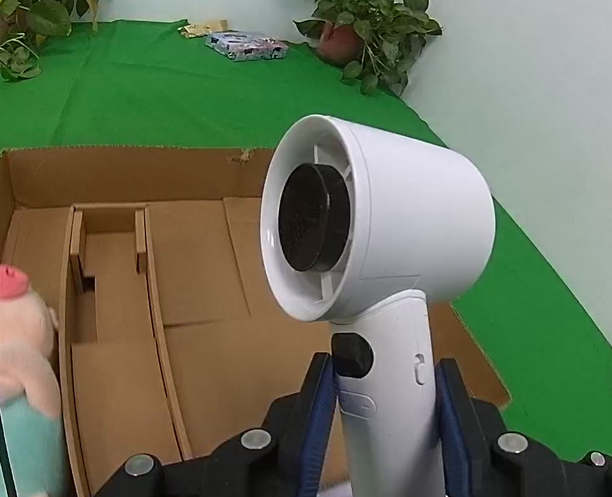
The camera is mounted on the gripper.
Depth of point (235,258) from the viewer in cm?
Maybe 41.3cm.

Depth of point (450,200) from the viewer in cm?
Maybe 10.0cm.

Depth of point (513,379) from the viewer in cm?
Maybe 41.2cm.

Depth of point (415,9) from the viewer in cm?
Maybe 87.0cm.

